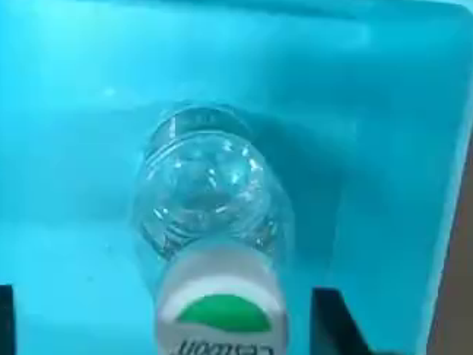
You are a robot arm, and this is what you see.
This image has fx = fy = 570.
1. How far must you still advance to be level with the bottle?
The fingertips would draw level with the bottle after a forward move of 23 millimeters.
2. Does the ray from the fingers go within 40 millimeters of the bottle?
Yes.
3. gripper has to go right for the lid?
Yes.
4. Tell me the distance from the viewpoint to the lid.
Seen from the camera, the lid lies at a depth of 128 millimeters.
